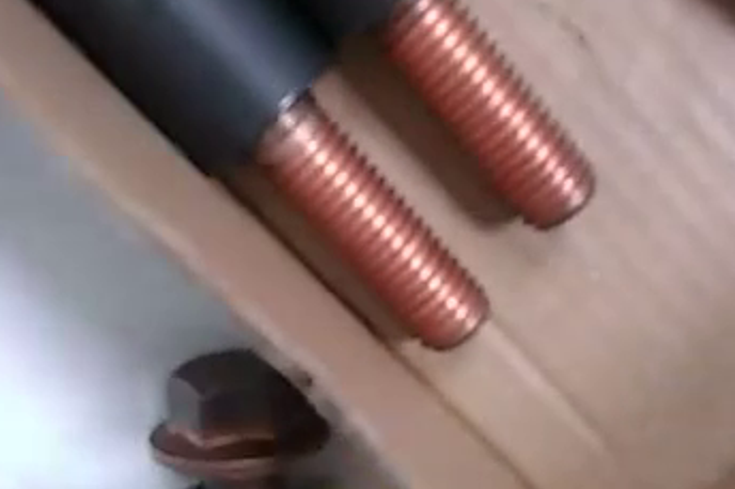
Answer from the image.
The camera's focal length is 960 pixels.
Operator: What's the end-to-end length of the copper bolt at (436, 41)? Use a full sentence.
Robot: The longest side of the copper bolt at (436, 41) is approximately 1.3 in.
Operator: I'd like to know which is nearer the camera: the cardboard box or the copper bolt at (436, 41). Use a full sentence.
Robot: Looking at the cardboard box and the copper bolt at (436, 41), what sits nearer the lens is the copper bolt.
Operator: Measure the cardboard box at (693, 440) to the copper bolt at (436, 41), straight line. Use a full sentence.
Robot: The cardboard box at (693, 440) and the copper bolt at (436, 41) sit about 2.5 in from each other.
